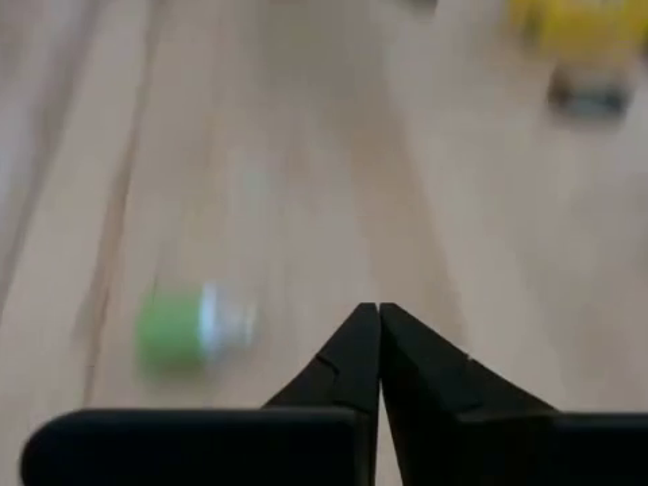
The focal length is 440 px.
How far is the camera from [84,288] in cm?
23.6

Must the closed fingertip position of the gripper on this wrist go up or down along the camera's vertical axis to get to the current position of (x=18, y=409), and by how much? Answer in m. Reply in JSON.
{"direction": "down", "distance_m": 0.056}

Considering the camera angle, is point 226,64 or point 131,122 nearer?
point 131,122

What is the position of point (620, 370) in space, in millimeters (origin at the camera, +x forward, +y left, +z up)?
(243, -169, -73)

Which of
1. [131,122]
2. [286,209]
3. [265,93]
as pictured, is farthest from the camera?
[265,93]

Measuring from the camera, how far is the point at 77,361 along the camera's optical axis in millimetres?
213

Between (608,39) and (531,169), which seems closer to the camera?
(531,169)

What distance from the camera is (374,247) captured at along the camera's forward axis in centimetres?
27.3

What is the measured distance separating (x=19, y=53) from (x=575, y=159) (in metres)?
0.44

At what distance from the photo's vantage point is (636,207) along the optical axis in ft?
1.06

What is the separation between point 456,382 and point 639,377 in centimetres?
24.5

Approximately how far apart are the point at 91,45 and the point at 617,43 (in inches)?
20.13

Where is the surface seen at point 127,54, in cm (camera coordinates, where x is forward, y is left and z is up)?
(35.5, 15.8, 15.2)

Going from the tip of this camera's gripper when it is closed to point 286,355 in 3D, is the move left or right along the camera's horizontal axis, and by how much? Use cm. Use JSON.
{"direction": "left", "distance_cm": 3.2}

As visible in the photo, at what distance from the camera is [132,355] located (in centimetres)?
21.8

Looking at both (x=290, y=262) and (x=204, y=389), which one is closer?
(x=204, y=389)

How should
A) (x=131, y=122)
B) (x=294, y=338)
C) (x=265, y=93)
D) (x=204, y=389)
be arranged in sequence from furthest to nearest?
(x=265, y=93), (x=131, y=122), (x=294, y=338), (x=204, y=389)

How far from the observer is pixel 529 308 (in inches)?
10.25

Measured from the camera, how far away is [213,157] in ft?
0.99

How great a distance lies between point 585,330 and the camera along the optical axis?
0.26 m

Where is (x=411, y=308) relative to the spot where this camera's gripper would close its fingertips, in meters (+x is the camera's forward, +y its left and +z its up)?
(0.143, -0.037, -0.018)

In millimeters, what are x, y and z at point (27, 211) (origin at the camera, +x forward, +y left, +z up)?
(259, 174, 19)

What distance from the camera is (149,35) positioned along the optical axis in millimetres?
373

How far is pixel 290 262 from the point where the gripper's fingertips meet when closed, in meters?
0.15

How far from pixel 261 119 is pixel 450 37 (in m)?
0.23

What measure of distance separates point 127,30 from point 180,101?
0.11 meters

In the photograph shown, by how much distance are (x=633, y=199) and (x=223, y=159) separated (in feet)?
1.01
